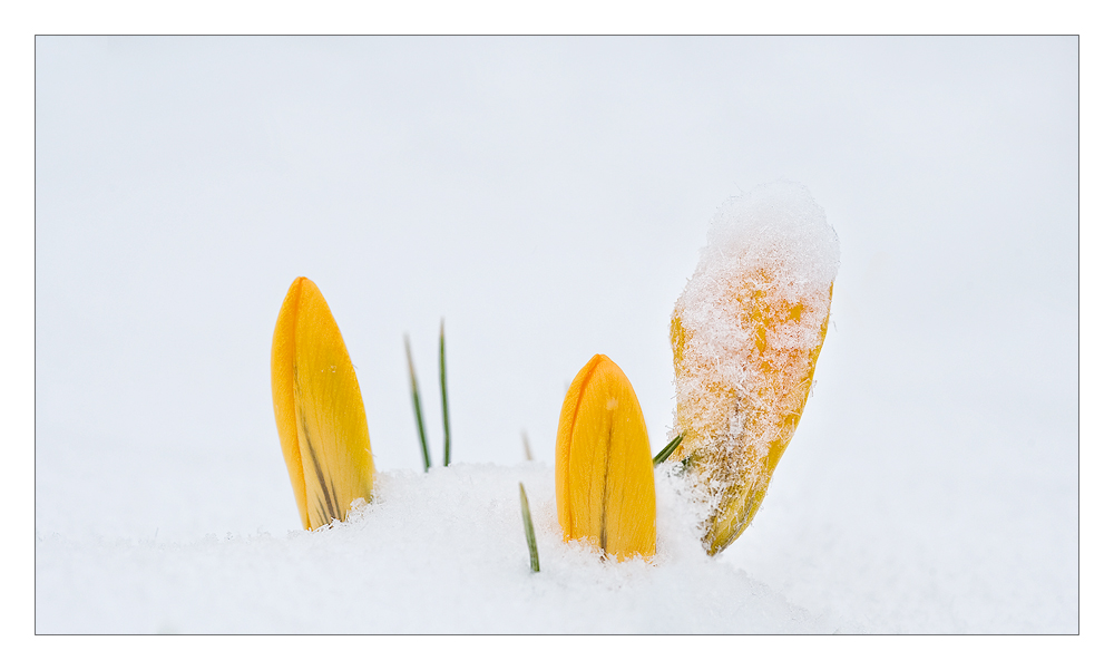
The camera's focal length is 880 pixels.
- Depth estimate for the snow-covered crocus bud @ x=750, y=347, please.
- 0.115 metres
- how far away is the narrow green shoot @ x=445, y=397 from the snow-covered crocus bud @ x=750, y=347
- 0.050 metres
- In this picture, how far from the camera is the narrow green shoot @ x=445, y=397?
- 0.138 metres
- Range to the surface at x=294, y=322?
- 0.111 metres
- For this image, determine the depth of the surface at x=971, y=560.
- 0.154 metres
- What's the camera's distance to the surface at x=936, y=537?
- 0.161 metres
- From the camera, how far is the surface at x=470, y=534?
- 0.115 metres
- What's the 3D distance the surface at x=470, y=534 to the surface at x=936, y=537?
- 0.094 metres
